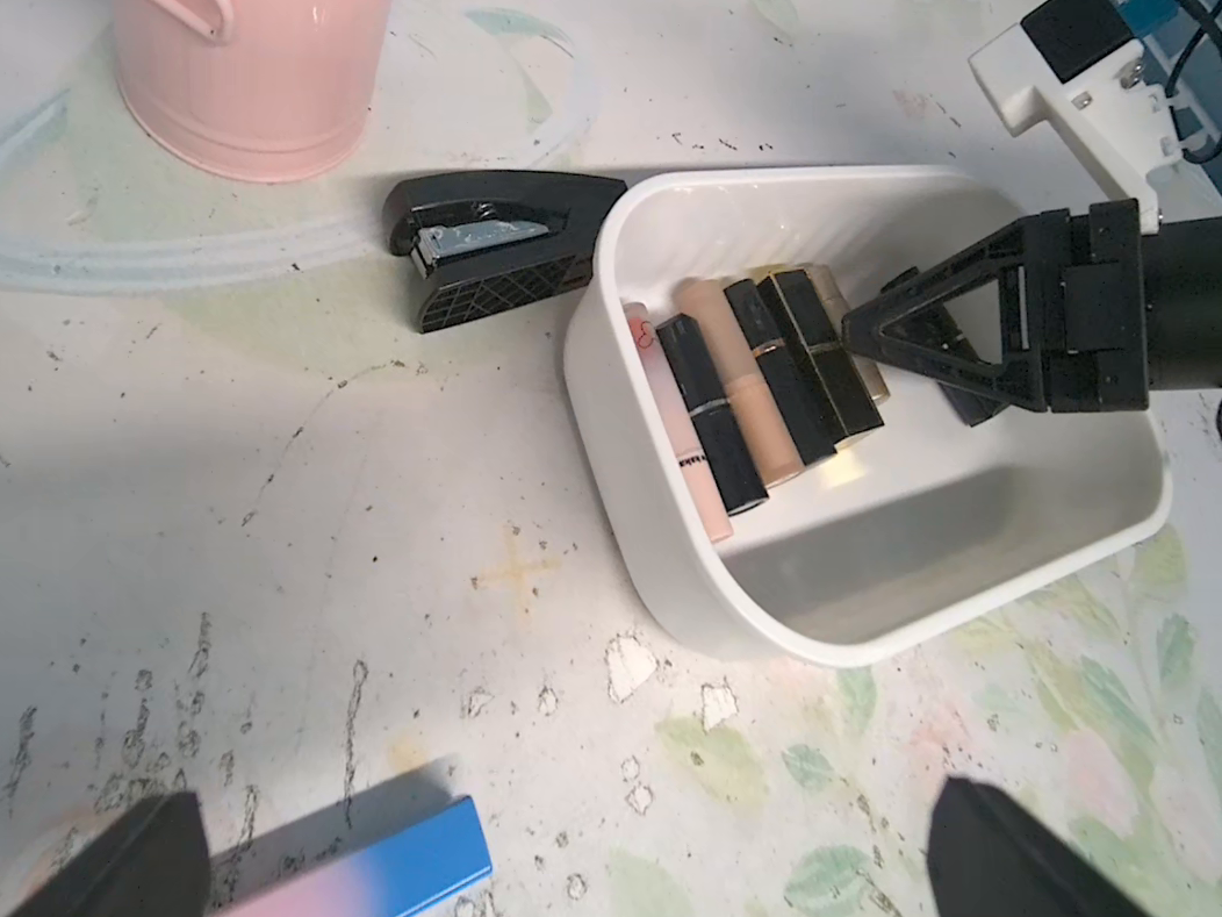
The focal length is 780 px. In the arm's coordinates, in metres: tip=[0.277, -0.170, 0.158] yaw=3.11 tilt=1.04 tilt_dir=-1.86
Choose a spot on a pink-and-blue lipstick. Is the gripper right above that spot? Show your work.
Pink-and-blue lipstick: pixel (356, 880)
Where the gripper would land: (350, 822)
Error right in the picture ≈ -0.001 m
Error up in the picture ≈ -0.012 m
Picture right, in the arm's axes = (cos(yaw), sin(yaw)) = (cos(3.11), sin(3.11)) = (-1.000, 0.032)
Picture up, in the arm's axes = (-sin(yaw), cos(yaw)) = (-0.032, -1.000)
Move = error right * picture right + error up * picture up = -0.001 * (-1.000, 0.032) + (-0.012) * (-0.032, -1.000) = (0.001, 0.012) m
New position = tip + move = (0.277, -0.170) + (0.001, 0.012) = (0.278, -0.158) m
Length of the move = sqrt(0.001^2 + 0.012^2) = 0.012 m
Lined up (within 0.02 m)? 0.012 < 0.02, so yes
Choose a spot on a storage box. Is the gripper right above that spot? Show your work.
Storage box: pixel (861, 589)
Where the gripper would land: (350, 822)
Error right in the picture ≈ 0.191 m
Error up in the picture ≈ 0.076 m
Picture right, in the arm's axes = (cos(yaw), sin(yaw)) = (cos(3.11), sin(3.11)) = (-1.000, 0.032)
Picture up, in the arm's axes = (-sin(yaw), cos(yaw)) = (-0.032, -1.000)
Move = error right * picture right + error up * picture up = 0.191 * (-1.000, 0.032) + 0.076 * (-0.032, -1.000) = (-0.193, -0.070) m
New position = tip + move = (0.277, -0.170) + (-0.193, -0.070) = (0.084, -0.240) m
Length of the move = sqrt((-0.193)^2 + (-0.070)^2) = 0.205 m
Lined up (within 0.02 m)? 0.205 >= 0.02, so no
